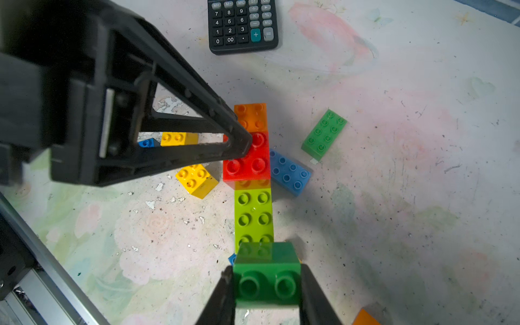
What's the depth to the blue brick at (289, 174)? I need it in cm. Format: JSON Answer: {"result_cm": 24.1}
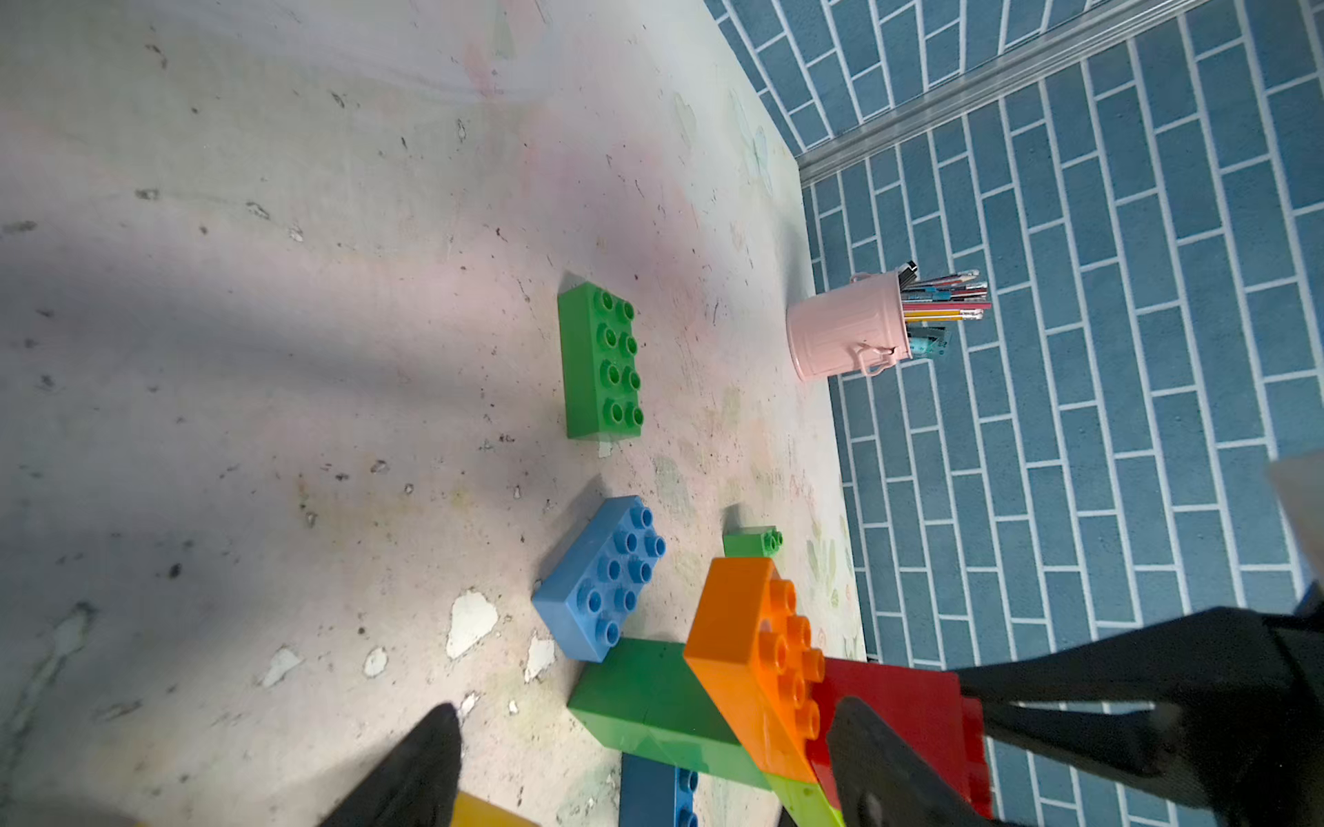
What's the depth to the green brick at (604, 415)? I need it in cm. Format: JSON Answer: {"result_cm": 20.2}
